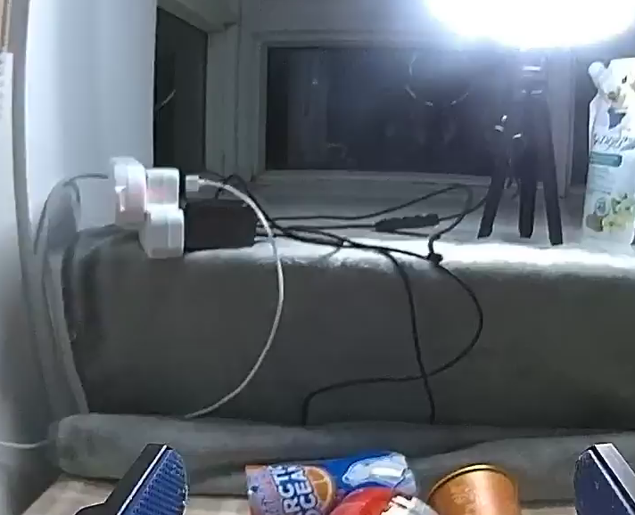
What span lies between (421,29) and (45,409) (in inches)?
38.68

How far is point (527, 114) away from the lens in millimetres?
477

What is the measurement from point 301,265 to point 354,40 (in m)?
0.82

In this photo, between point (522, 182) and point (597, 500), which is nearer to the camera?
point (597, 500)

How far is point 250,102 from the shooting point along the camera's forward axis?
1.15 metres

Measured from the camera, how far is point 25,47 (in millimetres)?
444

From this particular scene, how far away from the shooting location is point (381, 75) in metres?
1.15

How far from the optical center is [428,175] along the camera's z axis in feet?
3.90

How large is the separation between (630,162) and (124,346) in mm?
563

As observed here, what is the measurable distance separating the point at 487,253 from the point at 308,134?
83.7 cm

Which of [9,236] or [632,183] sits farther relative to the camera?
[632,183]

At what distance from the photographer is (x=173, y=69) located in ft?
3.44

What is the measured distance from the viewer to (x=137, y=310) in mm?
468

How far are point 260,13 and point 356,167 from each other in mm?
404

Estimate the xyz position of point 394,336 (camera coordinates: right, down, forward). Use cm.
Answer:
(6.2, 6.4, 43.9)

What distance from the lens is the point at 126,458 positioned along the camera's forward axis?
0.43 metres

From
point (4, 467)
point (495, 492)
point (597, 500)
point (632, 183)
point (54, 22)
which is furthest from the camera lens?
point (632, 183)

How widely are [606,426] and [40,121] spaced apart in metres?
0.61

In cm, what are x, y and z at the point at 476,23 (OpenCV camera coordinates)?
(14.7, -22.8, 47.9)

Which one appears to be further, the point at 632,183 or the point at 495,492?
the point at 632,183

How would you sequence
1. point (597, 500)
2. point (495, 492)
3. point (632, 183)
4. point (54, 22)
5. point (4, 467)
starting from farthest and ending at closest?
point (632, 183)
point (54, 22)
point (4, 467)
point (495, 492)
point (597, 500)

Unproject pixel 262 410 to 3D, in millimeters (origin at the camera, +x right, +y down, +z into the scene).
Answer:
(-50, 134, 472)

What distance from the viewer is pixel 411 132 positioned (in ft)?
3.86
